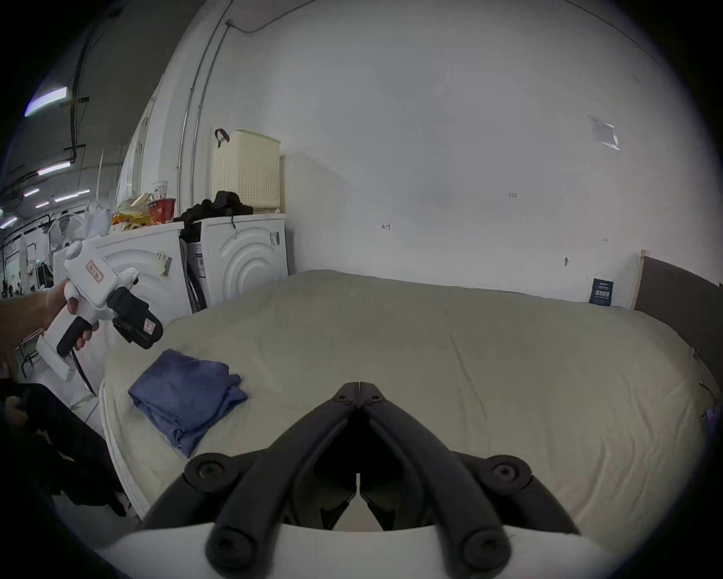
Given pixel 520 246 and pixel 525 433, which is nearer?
pixel 525 433

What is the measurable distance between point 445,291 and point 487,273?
0.913ft

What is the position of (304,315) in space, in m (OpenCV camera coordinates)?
(-0.173, 0.076, 0.627)

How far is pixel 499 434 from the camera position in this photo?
222mm

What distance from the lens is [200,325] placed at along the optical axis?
52.7 centimetres

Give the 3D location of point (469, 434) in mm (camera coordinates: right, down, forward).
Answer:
(153, 204, 234)

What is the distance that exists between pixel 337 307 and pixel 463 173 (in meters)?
0.847

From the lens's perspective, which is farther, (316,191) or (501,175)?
(316,191)

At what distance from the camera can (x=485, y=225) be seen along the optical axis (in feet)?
2.899

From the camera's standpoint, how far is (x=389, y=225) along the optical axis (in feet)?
3.526

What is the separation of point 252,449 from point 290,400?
0.107m

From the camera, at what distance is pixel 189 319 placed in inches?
21.77

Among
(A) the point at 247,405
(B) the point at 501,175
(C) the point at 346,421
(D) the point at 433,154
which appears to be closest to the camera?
(C) the point at 346,421

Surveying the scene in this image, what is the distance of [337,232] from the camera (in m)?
1.208

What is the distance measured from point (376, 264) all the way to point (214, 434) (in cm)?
105.2

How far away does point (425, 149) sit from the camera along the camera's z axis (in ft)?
2.911

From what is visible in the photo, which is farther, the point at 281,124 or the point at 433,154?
the point at 281,124

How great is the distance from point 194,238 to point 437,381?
3.307 ft

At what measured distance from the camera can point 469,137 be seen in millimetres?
781

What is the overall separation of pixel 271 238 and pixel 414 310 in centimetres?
86.8

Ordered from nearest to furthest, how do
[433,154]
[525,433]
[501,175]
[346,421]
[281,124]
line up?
[346,421]
[525,433]
[501,175]
[433,154]
[281,124]

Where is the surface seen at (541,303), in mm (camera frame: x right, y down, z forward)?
(772, 58, 705)

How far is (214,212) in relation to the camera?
2.519 ft
